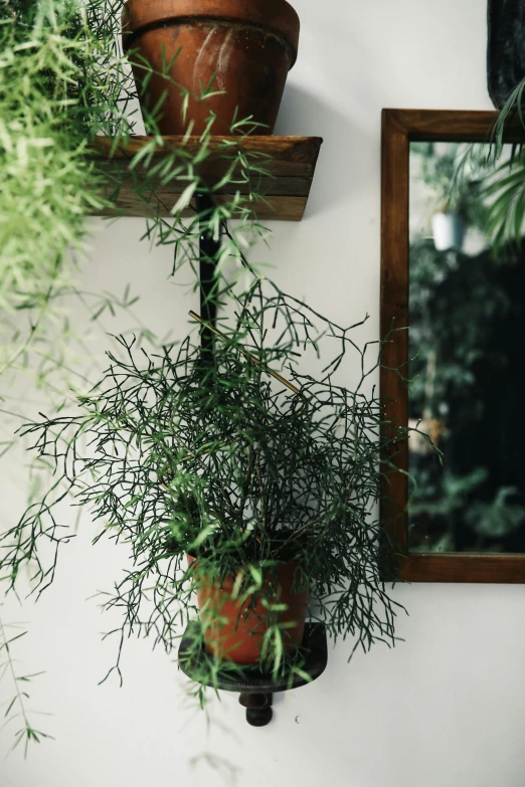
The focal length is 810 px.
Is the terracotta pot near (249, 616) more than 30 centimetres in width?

nope

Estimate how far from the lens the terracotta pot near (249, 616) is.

85.6 centimetres

